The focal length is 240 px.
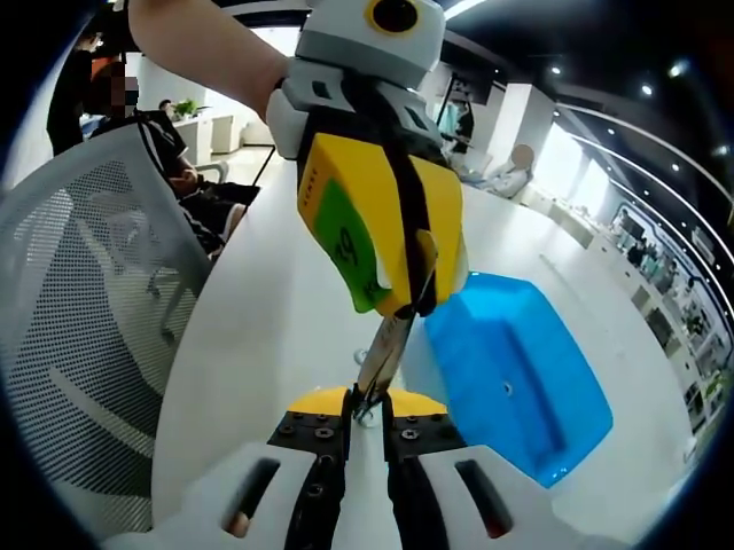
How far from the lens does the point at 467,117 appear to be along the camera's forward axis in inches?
80.05

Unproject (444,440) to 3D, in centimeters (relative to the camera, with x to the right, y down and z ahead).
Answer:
(2.6, 5.4, 6.7)

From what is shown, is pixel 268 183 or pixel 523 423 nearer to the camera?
pixel 523 423

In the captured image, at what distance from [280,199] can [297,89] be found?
296 mm

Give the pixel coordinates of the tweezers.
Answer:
[389, 345]

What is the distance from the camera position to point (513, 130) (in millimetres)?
2887

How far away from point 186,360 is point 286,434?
0.108 metres

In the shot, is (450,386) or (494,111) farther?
(494,111)

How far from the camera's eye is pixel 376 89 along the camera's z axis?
0.090 meters

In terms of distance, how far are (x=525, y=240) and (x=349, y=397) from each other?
0.564m

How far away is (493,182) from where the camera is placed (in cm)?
180.6

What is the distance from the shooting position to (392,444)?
2.65 inches

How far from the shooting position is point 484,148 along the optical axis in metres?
3.496

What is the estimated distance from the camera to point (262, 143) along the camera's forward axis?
359.9cm

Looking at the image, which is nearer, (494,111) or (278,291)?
(278,291)

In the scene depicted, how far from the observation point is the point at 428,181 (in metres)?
0.064

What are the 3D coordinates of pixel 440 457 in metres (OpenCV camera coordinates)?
(0.021, 0.052, 0.056)
